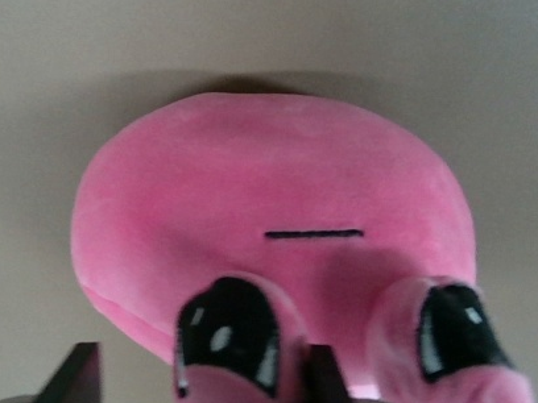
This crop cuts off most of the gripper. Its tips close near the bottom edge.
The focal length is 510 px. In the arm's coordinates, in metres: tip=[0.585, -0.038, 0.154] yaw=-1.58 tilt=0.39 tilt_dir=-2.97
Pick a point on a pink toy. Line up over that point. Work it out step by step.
Pink toy: at (252, 227)
Spot straight below the gripper: (202, 385)
Gap right in the image ≈ 0.021 m
Gap up in the image ≈ 0.035 m
Image right, in the arm's axes = (cos(yaw), sin(yaw)) = (cos(-1.58), sin(-1.58)) = (-0.009, -1.000)
Image up, in the arm's axes = (-sin(yaw), cos(yaw)) = (1.000, -0.009)
Move = gap right × image right + gap up × image up = 0.021 × (-0.009, -1.000) + 0.035 × (1.000, -0.009) = (0.035, -0.021) m
New position = tip + move = (0.585, -0.038) + (0.035, -0.021) = (0.620, -0.059) m
Length of the move = √(0.035² + (-0.021)²) = 0.041 m
Already lined up (within 0.02 m)? 0.041 ≥ 0.02, so no
